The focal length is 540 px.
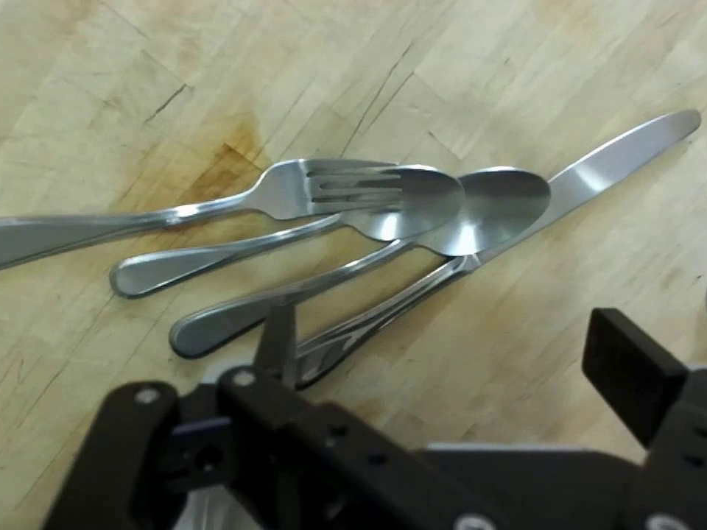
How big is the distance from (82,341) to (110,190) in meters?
0.08

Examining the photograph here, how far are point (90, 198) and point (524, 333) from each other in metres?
0.23

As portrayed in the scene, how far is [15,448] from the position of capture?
0.27 m

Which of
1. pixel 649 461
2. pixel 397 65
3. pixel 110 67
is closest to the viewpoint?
pixel 649 461

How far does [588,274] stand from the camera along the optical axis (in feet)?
0.99

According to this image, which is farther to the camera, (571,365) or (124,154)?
(571,365)

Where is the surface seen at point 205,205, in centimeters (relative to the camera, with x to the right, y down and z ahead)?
(-6.7, -2.7, 24.2)

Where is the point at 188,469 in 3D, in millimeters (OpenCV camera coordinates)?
(-34, 43, 112)

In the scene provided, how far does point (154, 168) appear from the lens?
23.3 cm

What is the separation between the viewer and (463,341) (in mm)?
303

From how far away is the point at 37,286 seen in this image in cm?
24.1

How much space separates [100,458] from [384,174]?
18.8 cm

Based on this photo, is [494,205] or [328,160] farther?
[494,205]

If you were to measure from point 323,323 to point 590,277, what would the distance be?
150 millimetres

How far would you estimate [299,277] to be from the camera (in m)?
0.27

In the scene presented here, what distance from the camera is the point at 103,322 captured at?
0.834ft

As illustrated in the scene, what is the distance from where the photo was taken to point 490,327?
11.93 inches
